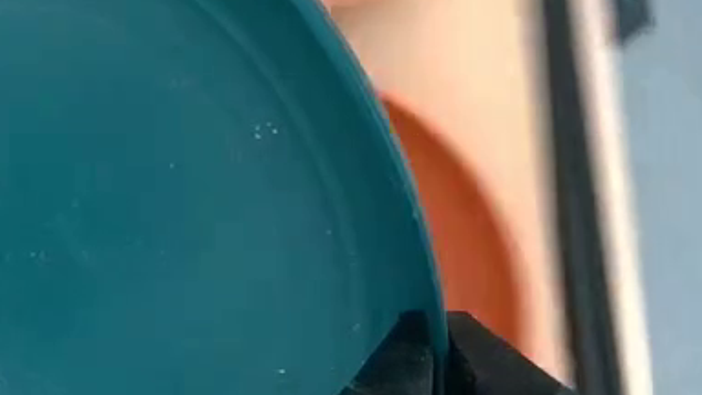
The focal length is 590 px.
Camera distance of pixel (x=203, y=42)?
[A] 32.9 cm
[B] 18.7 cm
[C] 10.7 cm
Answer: [C]
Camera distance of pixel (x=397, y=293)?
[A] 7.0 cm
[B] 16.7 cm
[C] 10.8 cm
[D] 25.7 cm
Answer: [C]
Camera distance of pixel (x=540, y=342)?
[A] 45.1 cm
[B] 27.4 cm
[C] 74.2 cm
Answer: [B]
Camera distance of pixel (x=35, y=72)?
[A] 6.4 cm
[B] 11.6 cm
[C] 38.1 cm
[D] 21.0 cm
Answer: [B]
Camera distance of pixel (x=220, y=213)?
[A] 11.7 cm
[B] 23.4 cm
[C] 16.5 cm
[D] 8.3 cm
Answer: [A]
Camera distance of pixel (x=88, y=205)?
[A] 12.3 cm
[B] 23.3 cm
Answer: [A]
